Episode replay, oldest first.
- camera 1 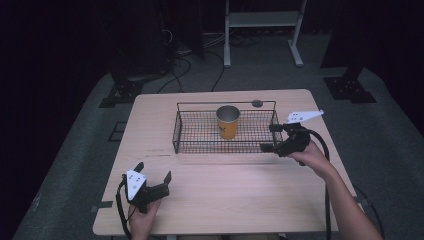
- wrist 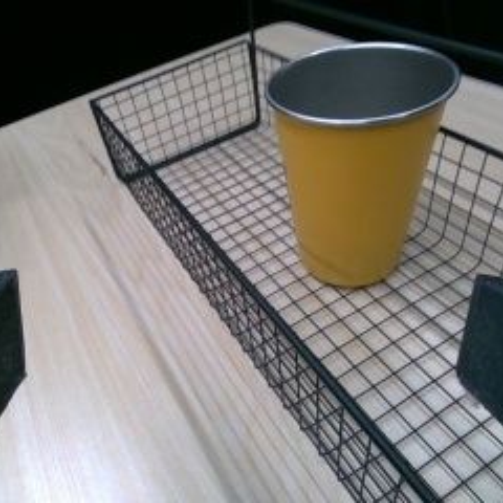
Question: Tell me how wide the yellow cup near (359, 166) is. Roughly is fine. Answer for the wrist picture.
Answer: 7 cm

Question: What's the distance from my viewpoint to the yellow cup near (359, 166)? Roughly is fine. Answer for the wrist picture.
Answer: 20 cm

